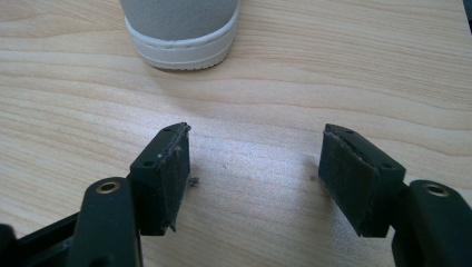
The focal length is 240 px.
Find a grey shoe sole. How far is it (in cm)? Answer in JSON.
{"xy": [190, 53], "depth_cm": 11.9}
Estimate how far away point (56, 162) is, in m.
0.107
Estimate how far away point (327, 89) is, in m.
0.129
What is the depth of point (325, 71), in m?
0.136
